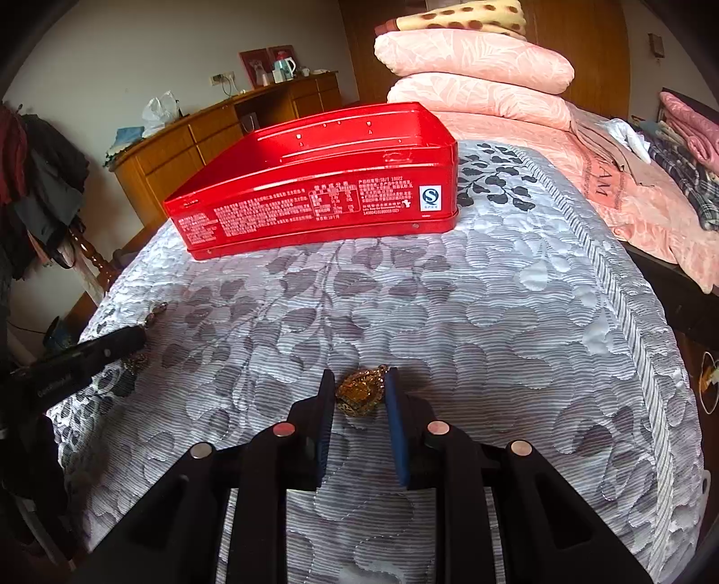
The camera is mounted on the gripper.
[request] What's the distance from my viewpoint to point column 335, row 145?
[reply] 34.9 centimetres
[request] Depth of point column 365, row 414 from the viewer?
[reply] 11.9 centimetres
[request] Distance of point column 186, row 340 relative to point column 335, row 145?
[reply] 32.5 centimetres
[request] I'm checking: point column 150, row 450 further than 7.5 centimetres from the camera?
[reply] Yes
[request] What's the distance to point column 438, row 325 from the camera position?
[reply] 14.3 centimetres
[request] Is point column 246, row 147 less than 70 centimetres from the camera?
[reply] Yes
